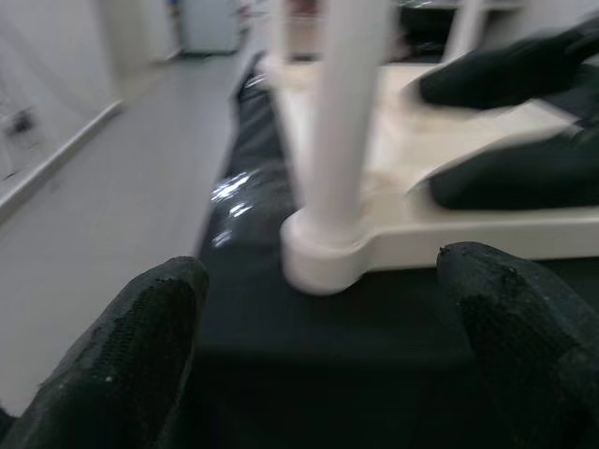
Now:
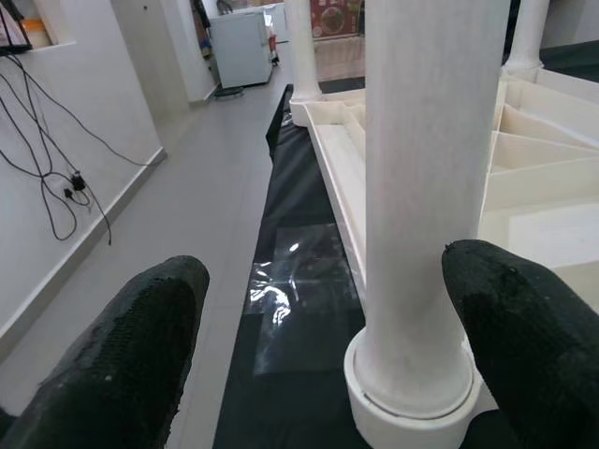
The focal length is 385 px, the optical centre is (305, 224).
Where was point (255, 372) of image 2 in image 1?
[218, 241]
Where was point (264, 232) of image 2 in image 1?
[228, 161]
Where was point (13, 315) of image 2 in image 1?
out of view
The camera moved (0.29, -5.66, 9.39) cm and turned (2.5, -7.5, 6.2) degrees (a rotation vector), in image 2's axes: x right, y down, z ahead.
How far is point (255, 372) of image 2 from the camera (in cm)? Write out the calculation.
Match in image 1: (218, 241)
Lens distortion: small
Without the rotation = (218, 241) rotated by (-2.5, 7.5, -6.2) degrees = (273, 264)
Parallax in y = 264 - 372 = -108 px
Pixels from centre = 264 - 224 = 40 px
Depth = (focal length * move down - pixels from centre * move ahead) / parallax = (385 * (-5.66) - 40 * 9.39) / (-108) = (-2179.1 - 375.6) / (-108) = -2554.7 / (-108) = 23.7 cm
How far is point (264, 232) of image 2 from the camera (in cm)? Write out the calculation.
Match in image 1: (228, 161)
Lens distortion: small
Without the rotation = (228, 161) rotated by (-2.5, 7.5, -6.2) degrees = (274, 185)
Parallax in y = 185 - 232 = -47 px
Pixels from centre = 185 - 224 = -39 px
Depth = (focal length * move down - pixels from centre * move ahead) / parallax = (385 * (-5.66) - (-39) * 9.39) / (-47) = (-2179.1 - (-366.21)) / (-47) = -1812.89 / (-47) = 38.6 cm
